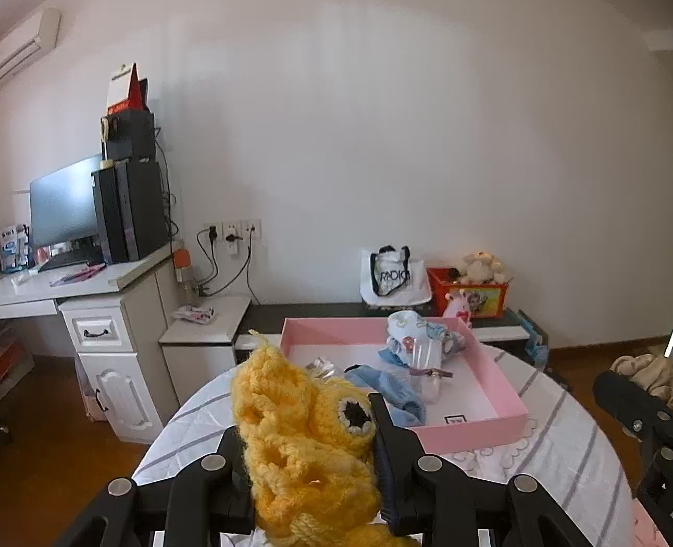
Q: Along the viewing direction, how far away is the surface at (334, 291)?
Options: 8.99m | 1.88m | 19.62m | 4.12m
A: 1.88m
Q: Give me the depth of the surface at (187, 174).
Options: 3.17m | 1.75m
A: 1.75m
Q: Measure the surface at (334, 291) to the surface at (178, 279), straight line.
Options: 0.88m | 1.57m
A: 0.88m
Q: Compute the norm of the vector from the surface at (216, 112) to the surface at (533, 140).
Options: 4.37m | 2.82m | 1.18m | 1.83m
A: 1.83m
